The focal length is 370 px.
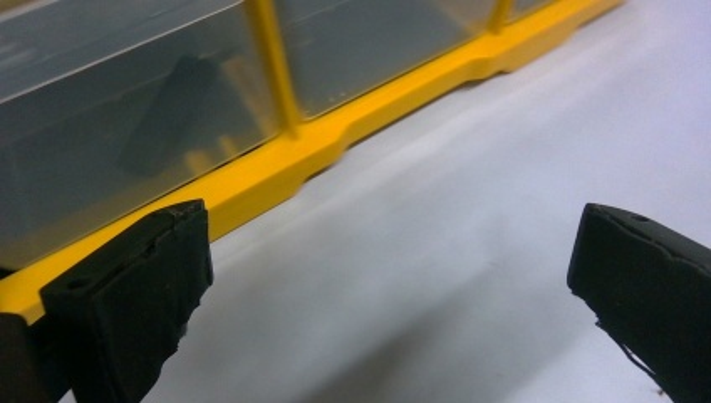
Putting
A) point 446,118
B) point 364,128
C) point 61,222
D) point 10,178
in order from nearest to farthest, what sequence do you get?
point 10,178
point 61,222
point 364,128
point 446,118

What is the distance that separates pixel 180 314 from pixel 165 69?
0.069 meters

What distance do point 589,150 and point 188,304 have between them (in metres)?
0.191

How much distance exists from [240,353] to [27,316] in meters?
0.071

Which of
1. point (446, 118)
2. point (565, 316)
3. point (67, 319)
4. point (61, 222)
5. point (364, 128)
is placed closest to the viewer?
point (67, 319)

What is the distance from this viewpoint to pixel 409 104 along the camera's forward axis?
0.178 meters

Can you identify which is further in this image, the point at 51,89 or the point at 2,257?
the point at 2,257

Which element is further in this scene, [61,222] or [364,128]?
[364,128]

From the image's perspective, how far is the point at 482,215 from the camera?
16.4 centimetres

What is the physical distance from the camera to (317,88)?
5.74 inches

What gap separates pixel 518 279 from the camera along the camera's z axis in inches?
5.89

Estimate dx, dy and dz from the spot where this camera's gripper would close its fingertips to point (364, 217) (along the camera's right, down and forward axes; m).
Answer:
(-0.006, -0.001, 0.050)

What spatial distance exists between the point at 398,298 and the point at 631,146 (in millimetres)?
144

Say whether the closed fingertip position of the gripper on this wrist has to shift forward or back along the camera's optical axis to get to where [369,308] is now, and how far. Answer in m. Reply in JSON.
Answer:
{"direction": "forward", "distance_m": 0.030}

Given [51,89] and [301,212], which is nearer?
[51,89]

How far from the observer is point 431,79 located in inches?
6.87

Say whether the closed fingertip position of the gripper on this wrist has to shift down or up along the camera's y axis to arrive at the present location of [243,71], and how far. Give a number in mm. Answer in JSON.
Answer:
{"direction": "up", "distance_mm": 51}

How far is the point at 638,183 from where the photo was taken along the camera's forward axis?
0.565 ft

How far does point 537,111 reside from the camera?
19.4cm

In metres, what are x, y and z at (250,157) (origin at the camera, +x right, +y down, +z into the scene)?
(-0.043, -0.019, 0.151)

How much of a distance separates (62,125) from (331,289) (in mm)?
102

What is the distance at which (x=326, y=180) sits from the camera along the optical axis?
17.3 centimetres

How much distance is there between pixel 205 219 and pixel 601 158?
0.185 m

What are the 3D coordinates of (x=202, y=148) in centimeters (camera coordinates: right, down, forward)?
(-5.7, -2.0, 13.4)

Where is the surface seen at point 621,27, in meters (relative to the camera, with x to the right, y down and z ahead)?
(0.168, -0.110, 0.228)

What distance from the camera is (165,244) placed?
0.071 m

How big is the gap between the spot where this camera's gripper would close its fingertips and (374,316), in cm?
4.7
